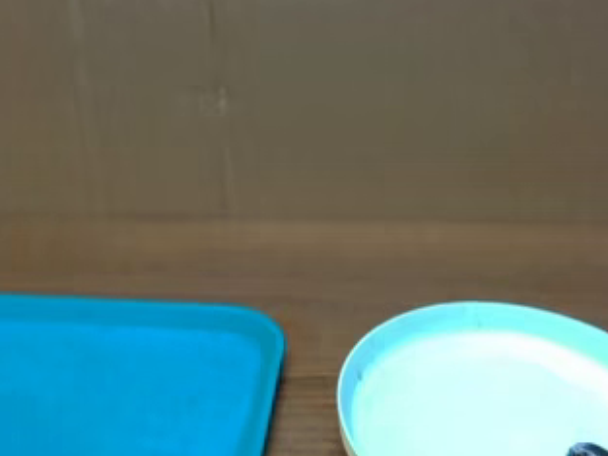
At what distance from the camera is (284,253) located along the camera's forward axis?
57.5 centimetres

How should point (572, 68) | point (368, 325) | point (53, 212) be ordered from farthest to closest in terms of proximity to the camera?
point (53, 212), point (572, 68), point (368, 325)

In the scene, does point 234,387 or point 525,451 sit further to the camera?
point 234,387

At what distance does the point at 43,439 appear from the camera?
35.0 cm

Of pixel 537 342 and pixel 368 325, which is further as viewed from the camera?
pixel 368 325

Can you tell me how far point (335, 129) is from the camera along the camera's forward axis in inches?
24.08

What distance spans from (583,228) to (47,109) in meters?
0.542

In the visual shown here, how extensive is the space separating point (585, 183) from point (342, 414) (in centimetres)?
39.2

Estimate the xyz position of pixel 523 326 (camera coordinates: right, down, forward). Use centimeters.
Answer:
(13.9, 6.4, 41.1)

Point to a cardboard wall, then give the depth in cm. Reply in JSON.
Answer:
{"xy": [261, 55], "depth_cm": 59.2}

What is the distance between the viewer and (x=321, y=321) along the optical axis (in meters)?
0.468

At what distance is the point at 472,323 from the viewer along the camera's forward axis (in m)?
0.414

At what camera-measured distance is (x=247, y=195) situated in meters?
0.649

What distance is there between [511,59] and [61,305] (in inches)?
17.05

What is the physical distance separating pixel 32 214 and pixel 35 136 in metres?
0.090

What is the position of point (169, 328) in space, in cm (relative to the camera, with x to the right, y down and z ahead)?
(-9.9, 7.4, 45.4)

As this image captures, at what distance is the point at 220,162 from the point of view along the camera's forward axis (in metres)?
0.638

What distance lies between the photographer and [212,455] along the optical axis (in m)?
0.339
